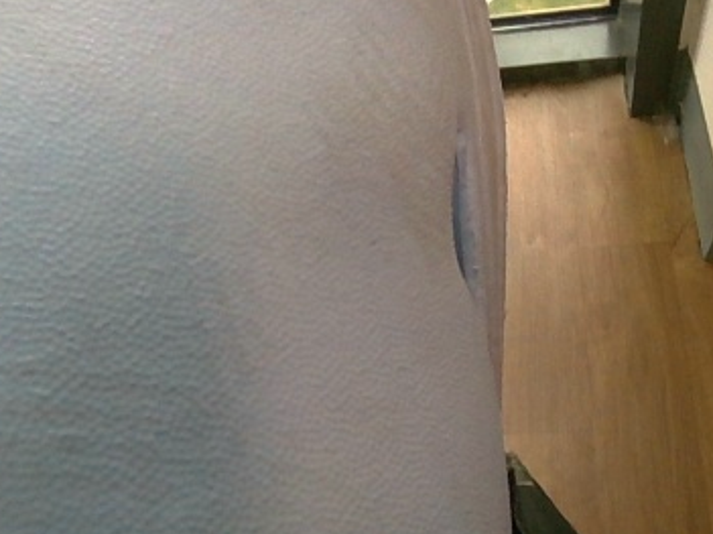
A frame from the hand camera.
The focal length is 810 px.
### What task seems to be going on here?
No clear task is visible

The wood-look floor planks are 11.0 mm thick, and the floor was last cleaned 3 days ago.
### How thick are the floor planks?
11.0 mm

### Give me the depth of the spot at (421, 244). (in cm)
It's roughly 7.3 centimeters from the lens.

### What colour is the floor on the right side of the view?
The floor is a warm brown.

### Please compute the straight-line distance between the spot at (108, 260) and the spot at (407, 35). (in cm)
Estimated: 3.7 centimeters.

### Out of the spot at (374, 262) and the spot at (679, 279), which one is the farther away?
The spot at (679, 279) is the more distant one.

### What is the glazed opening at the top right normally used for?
Letting in daylight

